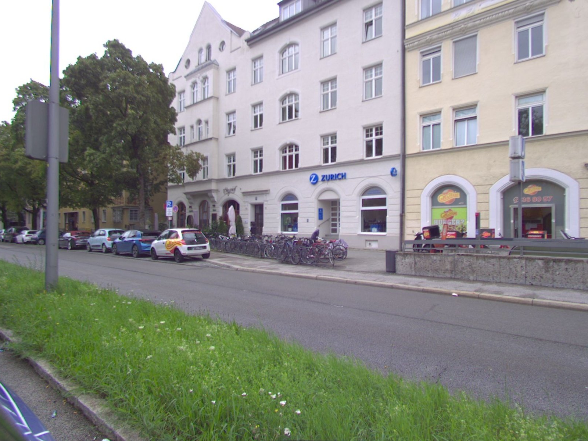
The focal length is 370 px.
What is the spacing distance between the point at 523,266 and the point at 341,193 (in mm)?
14516

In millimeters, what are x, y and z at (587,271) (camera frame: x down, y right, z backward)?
(1151, 6770, -8307)

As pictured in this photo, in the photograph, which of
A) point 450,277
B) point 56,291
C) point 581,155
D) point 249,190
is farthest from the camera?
point 249,190

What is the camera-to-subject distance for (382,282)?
33.7 feet

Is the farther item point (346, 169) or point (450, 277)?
point (346, 169)

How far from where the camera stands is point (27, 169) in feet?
124

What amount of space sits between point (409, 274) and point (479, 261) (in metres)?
2.11

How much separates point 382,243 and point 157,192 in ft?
102

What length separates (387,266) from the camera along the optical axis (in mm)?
13851

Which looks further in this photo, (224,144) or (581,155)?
(224,144)

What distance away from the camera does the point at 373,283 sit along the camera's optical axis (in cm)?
1018

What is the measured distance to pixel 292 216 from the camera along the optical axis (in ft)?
96.2

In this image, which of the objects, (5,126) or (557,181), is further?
(5,126)

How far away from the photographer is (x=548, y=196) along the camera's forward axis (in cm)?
1598

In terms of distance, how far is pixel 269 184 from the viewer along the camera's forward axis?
27580mm

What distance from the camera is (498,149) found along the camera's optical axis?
55.9ft

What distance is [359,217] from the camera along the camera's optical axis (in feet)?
73.2

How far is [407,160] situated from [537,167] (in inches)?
245

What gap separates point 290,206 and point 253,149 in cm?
521

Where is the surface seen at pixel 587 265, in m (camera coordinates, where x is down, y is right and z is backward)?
(1.02, 6.75, -8.29)

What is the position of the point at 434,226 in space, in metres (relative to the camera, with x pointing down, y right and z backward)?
(0.30, 7.48, -19.29)

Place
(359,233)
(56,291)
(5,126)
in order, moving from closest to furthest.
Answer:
(56,291), (359,233), (5,126)

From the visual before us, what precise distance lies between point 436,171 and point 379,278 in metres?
10.4
